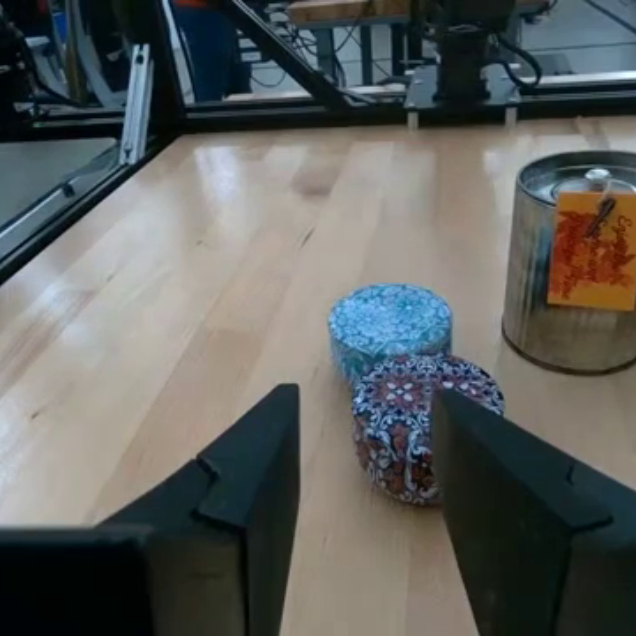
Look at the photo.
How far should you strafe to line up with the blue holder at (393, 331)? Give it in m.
right: 0.024
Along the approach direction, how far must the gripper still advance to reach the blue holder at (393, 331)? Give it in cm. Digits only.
16.1
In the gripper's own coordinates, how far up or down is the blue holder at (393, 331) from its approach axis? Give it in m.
down: 0.047
